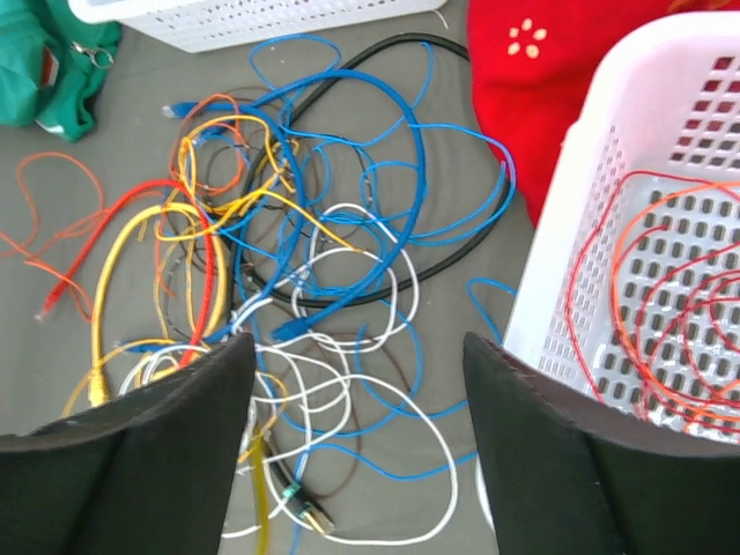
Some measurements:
**Question:** Figure out whether the surface at (700, 213) or the surface at (494, 417) is nearer the camera.
**Answer:** The surface at (494, 417)

**Question:** Distance from camera to the surface at (38, 265) minus distance to the surface at (607, 424): what is it?
**Answer:** 413mm

**Question:** What is the depth value of the surface at (622, 316)?
**Answer:** 286mm

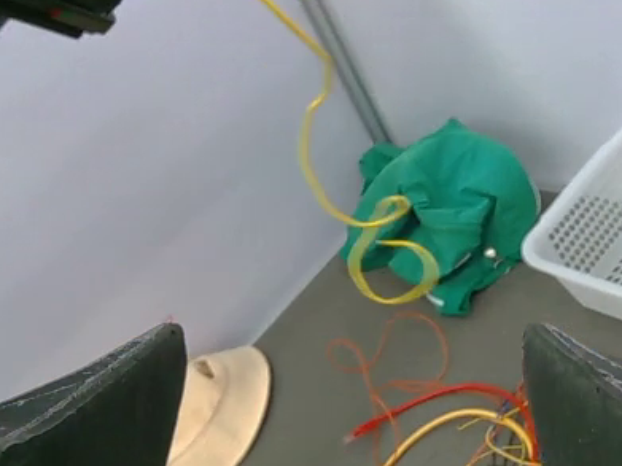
**Question:** Figure out whether the surface at (385, 225) or the surface at (438, 116) is nearer the camera.
**Answer:** The surface at (385, 225)

**Question:** What is the depth value of the surface at (213, 45)?
**Answer:** 890mm

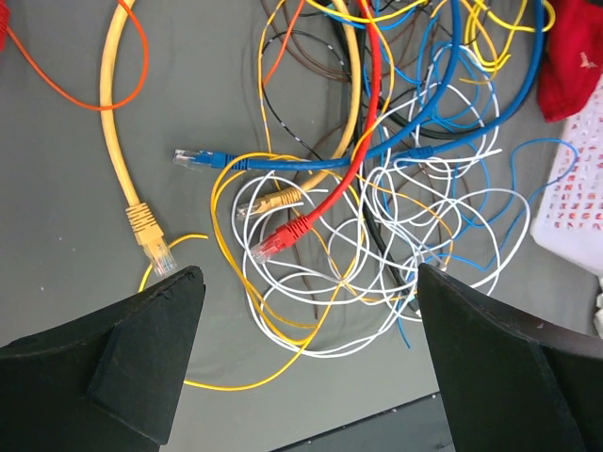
**Question:** Figure out whether the surface at (427, 93) or the surface at (344, 72) is nearer the camera.
**Answer:** The surface at (344, 72)

**Question:** What is the depth value of the surface at (421, 224)?
**Answer:** 328mm

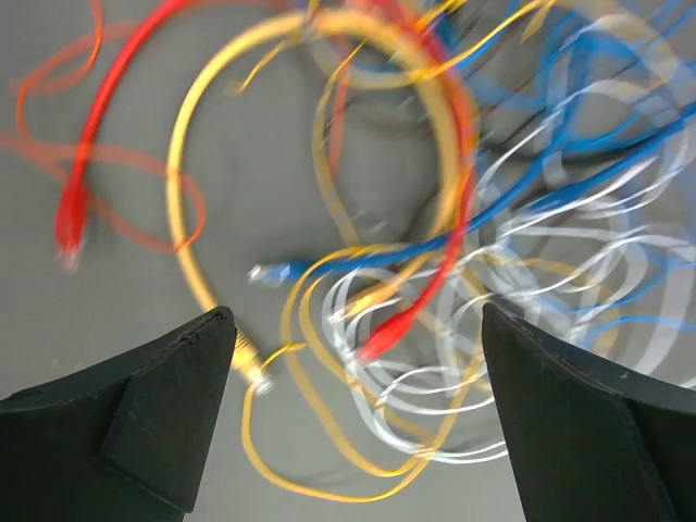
**Question:** Figure out whether the surface at (65, 462) or the surface at (468, 203) is nearer the camera.
**Answer:** The surface at (65, 462)

**Question:** What is the depth value of the surface at (429, 110)?
**Answer:** 251mm

